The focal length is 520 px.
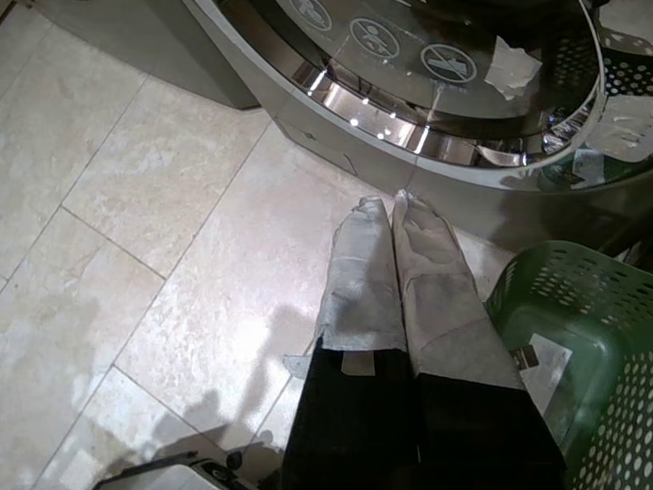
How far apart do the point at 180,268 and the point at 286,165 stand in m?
0.316

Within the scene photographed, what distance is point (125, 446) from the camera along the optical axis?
1.072 meters

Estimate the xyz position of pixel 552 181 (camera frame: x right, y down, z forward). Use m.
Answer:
(0.250, -0.072, 0.565)

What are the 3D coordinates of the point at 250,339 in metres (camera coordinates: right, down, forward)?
(-0.153, 0.187, 1.060)

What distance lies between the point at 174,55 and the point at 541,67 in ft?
2.573

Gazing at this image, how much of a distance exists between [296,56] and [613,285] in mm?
534

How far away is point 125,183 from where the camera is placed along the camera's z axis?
1.209 m

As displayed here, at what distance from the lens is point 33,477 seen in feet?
3.626

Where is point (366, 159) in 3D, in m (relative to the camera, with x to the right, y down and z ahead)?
(0.068, -0.147, 0.881)

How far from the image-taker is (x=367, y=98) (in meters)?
0.652

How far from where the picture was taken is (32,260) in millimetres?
1222

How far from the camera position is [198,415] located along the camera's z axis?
1051mm

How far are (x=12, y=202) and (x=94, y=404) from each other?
1.771 ft

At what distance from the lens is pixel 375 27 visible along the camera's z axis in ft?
1.593

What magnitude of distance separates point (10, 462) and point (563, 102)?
1251 mm

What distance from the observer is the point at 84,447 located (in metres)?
1.093

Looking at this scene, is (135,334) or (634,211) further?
(135,334)

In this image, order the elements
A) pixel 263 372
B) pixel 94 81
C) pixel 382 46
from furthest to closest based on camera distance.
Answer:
pixel 94 81 → pixel 263 372 → pixel 382 46

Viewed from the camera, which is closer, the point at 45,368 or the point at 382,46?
the point at 382,46

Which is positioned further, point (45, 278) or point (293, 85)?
point (45, 278)

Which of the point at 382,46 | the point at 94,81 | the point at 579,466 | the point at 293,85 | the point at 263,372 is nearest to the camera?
the point at 382,46

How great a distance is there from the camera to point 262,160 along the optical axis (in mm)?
1141

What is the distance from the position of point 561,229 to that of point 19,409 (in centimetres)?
114.3
